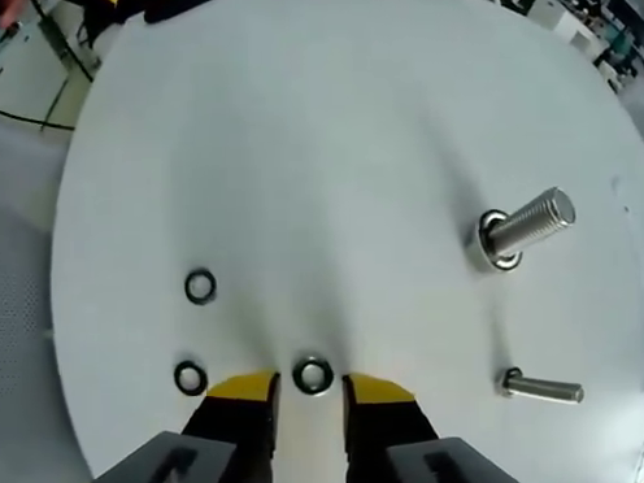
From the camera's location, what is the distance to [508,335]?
12.8 cm

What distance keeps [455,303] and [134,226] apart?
0.609 feet

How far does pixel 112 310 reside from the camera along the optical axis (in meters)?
0.119

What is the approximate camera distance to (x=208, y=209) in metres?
0.140

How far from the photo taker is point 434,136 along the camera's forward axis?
16.6 cm

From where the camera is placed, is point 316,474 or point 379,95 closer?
point 316,474

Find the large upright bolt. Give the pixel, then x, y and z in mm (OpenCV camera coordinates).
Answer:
(517, 231), at (93, -6, 107)

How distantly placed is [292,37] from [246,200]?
0.171m

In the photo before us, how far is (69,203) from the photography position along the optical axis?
0.138 m

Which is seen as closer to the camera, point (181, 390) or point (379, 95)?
point (181, 390)

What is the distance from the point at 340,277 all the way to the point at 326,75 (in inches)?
5.80

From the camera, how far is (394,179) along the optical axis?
0.501ft

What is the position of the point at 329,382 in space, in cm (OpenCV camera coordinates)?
(0.4, 6.6, 11.7)

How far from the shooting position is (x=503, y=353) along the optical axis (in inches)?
4.92

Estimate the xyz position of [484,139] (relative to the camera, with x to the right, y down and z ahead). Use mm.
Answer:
(123, -77, 171)

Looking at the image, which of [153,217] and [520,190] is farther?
[520,190]

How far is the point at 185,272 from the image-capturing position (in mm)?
129

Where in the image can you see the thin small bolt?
(543,388)

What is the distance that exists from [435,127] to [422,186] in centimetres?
5.3
